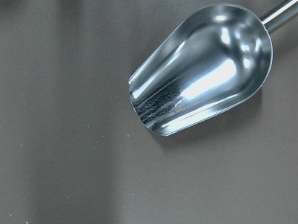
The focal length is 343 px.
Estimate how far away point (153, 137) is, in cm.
36.6
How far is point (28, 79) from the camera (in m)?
0.368
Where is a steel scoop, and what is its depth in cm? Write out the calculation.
Location: (201, 68)
Edges: (203, 8), (268, 74)
Size in pixels = √((268 − 203)² + (74 − 8)²) = 93 px
True size ≈ 8.9 cm
Distance = focal length × true size ÷ size in pixels = 343 × 8.9 ÷ 93 = 32.8 cm
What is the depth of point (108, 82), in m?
0.366
